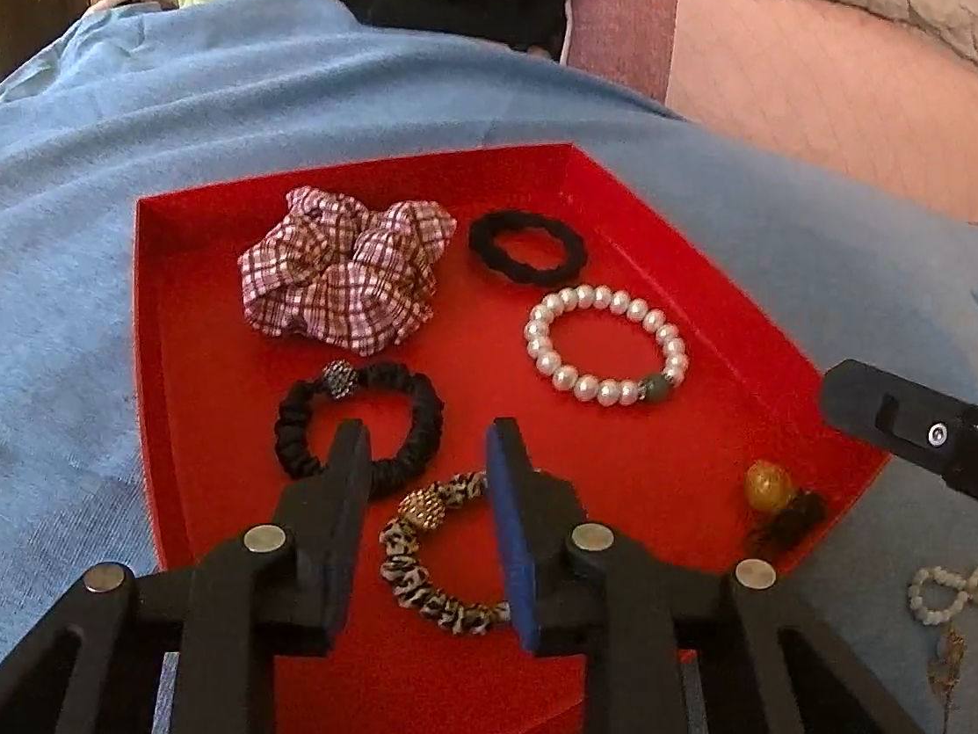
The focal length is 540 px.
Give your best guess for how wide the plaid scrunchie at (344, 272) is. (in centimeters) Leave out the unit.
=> 7.4
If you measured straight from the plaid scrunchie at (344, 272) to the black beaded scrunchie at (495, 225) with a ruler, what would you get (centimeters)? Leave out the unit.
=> 9.9
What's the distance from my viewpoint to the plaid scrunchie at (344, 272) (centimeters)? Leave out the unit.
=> 20.0
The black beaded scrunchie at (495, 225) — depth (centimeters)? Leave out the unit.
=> 27.0
